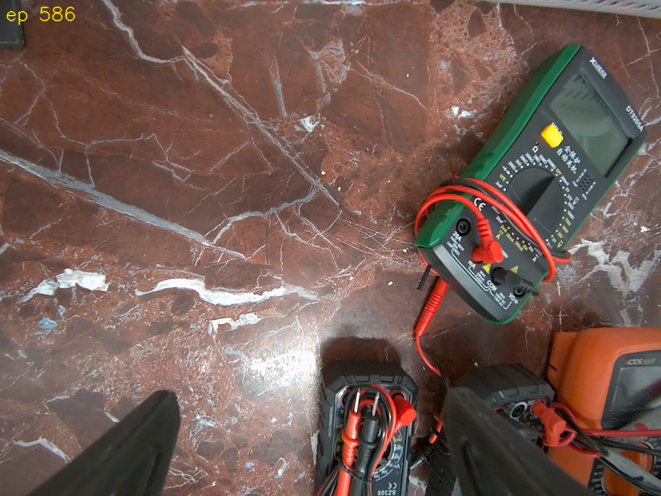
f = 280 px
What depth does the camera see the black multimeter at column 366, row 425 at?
16.5 centimeters
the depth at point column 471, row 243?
17.7 centimeters
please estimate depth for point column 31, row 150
16.2 centimeters
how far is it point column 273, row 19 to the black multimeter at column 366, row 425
24.7 centimeters
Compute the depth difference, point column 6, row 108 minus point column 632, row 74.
-7.6 centimeters
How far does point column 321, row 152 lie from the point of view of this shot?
19.6 centimeters
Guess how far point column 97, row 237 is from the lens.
17.4 centimeters
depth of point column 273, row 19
18.1 centimeters
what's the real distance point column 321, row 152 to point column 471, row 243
11.2 centimeters
